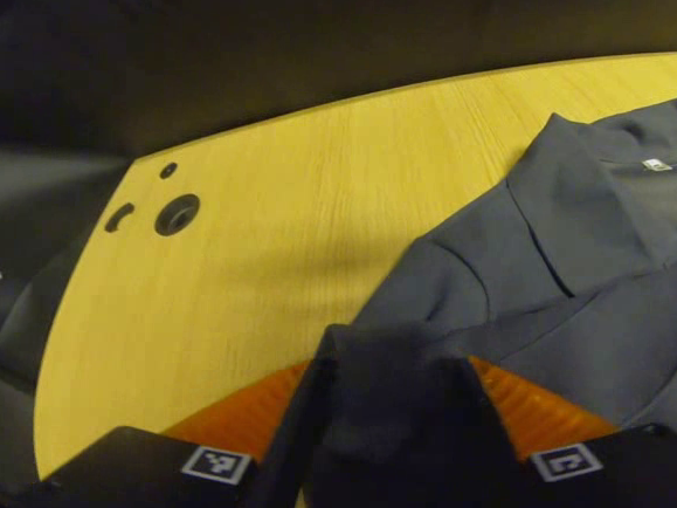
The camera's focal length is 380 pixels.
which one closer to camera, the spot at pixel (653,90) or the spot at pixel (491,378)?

The spot at pixel (491,378).

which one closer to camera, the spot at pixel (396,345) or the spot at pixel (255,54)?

The spot at pixel (396,345).

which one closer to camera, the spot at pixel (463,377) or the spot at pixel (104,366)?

The spot at pixel (463,377).

